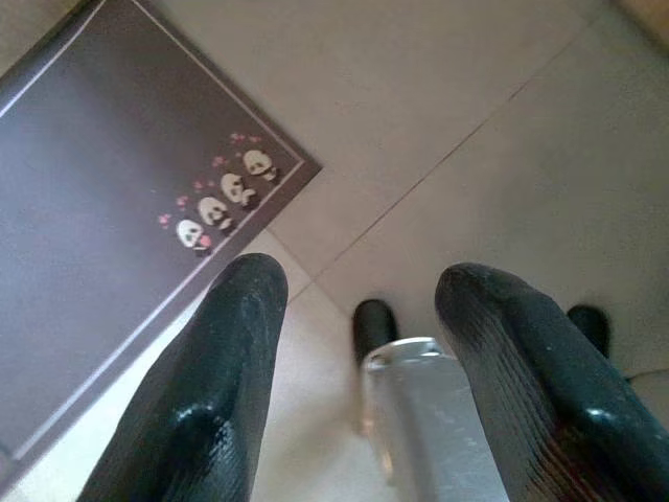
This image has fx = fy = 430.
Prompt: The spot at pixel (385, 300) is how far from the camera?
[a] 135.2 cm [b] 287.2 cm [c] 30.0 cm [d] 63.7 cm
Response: d

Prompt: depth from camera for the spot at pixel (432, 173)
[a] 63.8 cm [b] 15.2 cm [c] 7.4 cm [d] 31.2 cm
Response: a

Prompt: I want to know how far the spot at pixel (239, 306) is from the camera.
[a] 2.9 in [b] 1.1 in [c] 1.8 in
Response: a

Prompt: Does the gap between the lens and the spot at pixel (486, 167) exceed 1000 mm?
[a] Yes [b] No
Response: b

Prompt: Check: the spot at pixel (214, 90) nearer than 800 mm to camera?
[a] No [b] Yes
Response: b

